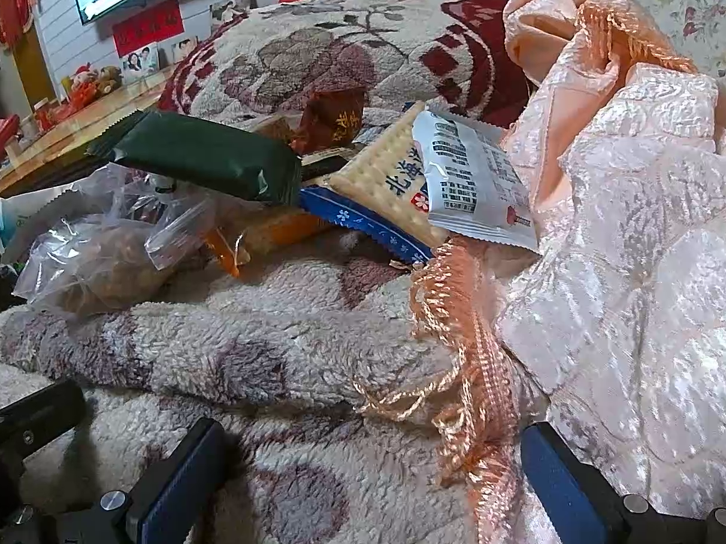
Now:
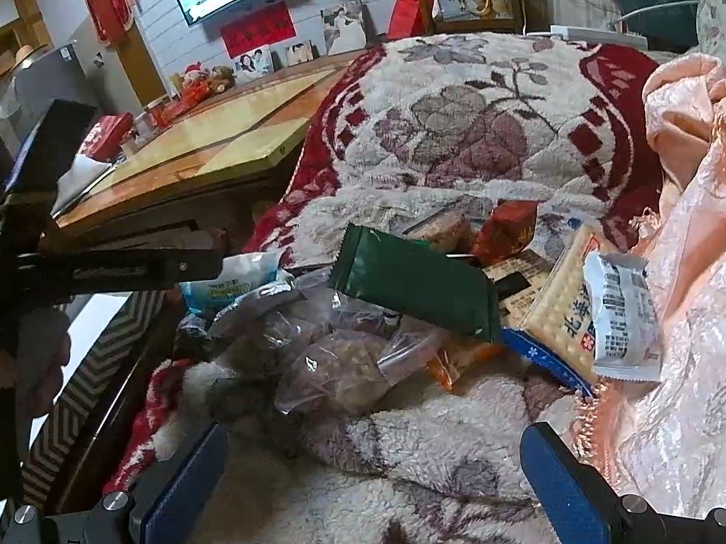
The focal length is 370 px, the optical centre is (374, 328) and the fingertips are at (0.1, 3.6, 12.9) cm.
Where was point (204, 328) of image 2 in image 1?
[11, 262]
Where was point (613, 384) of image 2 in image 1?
[466, 245]
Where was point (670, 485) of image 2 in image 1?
[602, 367]
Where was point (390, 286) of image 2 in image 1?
[156, 150]
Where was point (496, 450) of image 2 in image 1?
[283, 330]
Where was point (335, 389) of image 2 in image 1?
[89, 276]
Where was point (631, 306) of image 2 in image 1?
[476, 158]
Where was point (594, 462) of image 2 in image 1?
[457, 337]
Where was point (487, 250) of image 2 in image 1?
[305, 142]
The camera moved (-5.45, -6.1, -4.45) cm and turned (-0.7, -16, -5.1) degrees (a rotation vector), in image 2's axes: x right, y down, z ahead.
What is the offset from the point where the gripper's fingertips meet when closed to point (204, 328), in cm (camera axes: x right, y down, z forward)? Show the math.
Match in image 1: (11, 262)
Lens distortion: too large to triangulate
Depth ≈ 25.0 cm
Right of the camera ≈ -12.4 cm
Down from the camera ≈ -0.1 cm
Offset = (right, down, depth) − fingertips = (-12.4, -0.1, 25.0) − (0.1, 3.6, 12.9) = (-12.5, -3.7, 12.1) cm
Between the fingers? no
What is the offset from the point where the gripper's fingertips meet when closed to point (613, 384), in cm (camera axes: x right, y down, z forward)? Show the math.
Match in image 1: (466, 245)
Lens distortion: too large to triangulate
Depth ≈ 17.2 cm
Right of the camera ≈ 13.3 cm
Down from the camera ≈ 3.1 cm
Offset = (right, down, depth) − fingertips = (13.3, 3.1, 17.2) − (0.1, 3.6, 12.9) = (13.2, -0.5, 4.3) cm
Between the fingers? no
